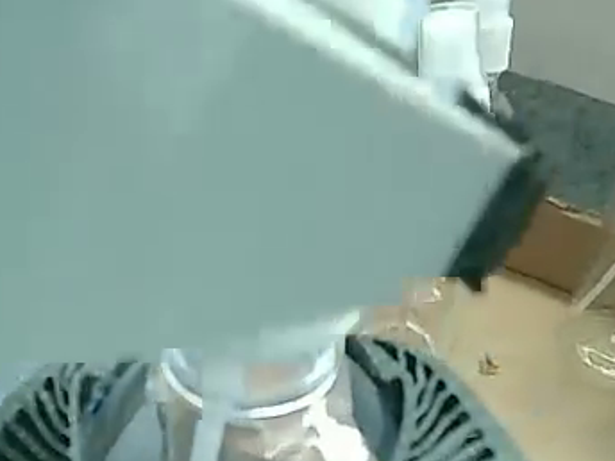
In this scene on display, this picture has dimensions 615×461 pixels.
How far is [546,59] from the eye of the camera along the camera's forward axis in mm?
467

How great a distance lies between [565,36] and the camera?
454mm

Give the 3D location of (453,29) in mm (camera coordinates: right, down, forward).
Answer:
(41, -56, 225)

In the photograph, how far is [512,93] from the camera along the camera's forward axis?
1.516ft

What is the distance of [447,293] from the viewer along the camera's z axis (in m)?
0.34

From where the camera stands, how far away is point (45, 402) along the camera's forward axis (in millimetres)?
100

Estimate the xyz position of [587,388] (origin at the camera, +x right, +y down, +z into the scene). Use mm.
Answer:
(105, 59, 312)

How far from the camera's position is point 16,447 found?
0.303 ft

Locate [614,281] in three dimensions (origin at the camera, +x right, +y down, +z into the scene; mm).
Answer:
(112, 18, 301)

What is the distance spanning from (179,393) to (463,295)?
0.25 m

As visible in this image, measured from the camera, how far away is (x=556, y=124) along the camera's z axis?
1.455 ft

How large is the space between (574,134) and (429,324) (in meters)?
0.17

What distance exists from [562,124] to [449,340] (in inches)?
7.00

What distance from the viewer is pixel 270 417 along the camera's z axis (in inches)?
4.13

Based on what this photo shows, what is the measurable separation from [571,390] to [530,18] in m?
0.23

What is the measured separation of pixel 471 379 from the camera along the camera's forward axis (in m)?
0.31
